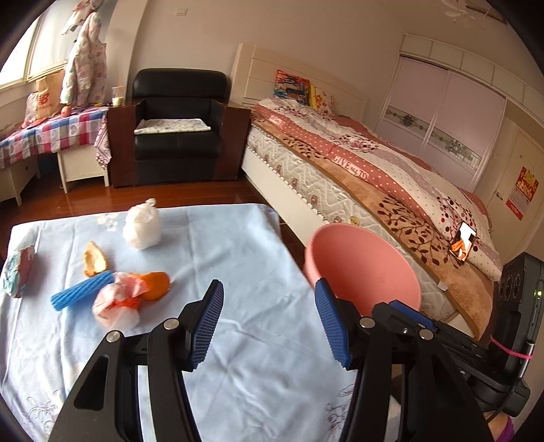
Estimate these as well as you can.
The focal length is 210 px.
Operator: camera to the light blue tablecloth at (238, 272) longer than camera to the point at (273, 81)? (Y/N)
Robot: N.
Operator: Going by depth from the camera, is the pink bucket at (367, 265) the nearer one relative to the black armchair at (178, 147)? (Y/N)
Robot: Y.
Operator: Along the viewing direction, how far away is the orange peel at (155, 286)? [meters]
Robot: 0.211 m.
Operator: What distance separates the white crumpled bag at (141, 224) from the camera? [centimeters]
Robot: 23.8 cm.
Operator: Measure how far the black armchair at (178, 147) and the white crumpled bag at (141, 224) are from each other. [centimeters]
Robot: 107.7 cm.
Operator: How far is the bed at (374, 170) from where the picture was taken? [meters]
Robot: 0.676 m.
